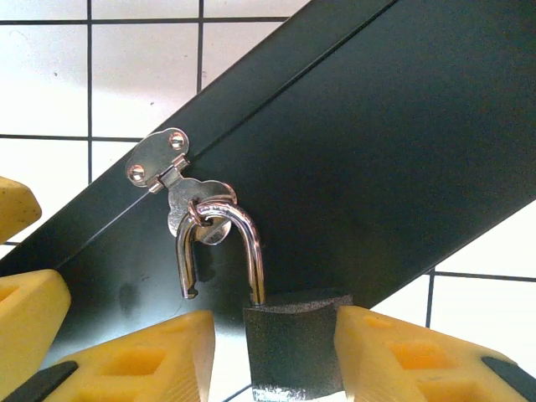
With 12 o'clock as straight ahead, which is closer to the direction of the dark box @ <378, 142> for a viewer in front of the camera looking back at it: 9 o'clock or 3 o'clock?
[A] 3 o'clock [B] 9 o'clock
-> B
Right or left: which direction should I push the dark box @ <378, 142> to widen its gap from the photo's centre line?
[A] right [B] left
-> A
